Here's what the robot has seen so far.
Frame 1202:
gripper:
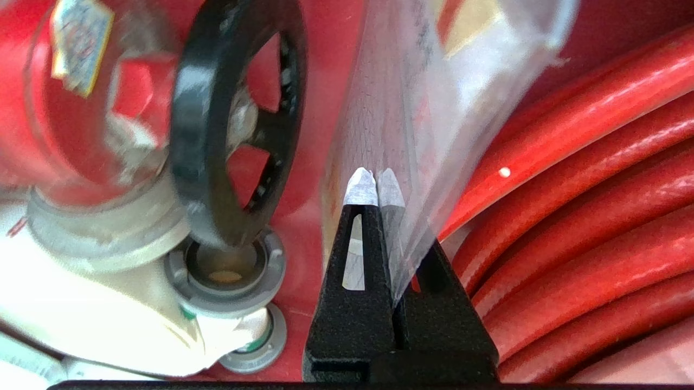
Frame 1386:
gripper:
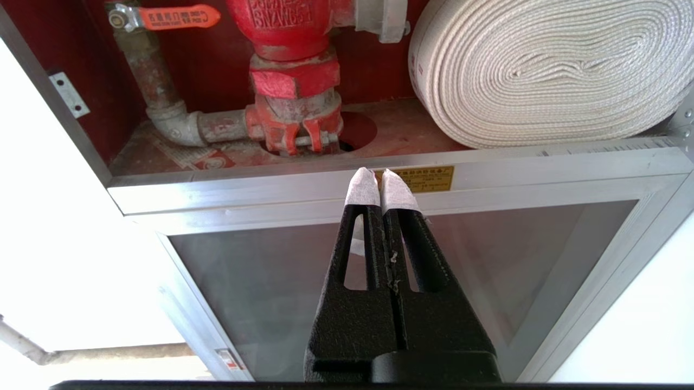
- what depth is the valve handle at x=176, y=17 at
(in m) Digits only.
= 0.30
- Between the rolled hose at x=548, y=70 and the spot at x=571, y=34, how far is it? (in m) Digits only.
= 0.03
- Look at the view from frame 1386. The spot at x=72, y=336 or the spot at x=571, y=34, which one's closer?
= spot at x=571, y=34
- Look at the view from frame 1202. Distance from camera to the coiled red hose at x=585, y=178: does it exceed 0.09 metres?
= yes
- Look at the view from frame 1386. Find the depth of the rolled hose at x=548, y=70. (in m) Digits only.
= 0.34
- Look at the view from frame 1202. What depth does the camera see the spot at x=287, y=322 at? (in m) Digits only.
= 0.55
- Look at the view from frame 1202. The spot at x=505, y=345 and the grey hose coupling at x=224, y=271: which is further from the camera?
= grey hose coupling at x=224, y=271
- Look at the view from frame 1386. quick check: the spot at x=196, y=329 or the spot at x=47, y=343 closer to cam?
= spot at x=196, y=329
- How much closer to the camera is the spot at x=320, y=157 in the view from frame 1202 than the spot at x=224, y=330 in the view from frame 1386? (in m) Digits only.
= 0.28
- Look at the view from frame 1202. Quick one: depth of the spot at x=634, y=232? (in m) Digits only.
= 0.14
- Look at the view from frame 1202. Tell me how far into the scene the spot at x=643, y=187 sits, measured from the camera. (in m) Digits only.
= 0.14
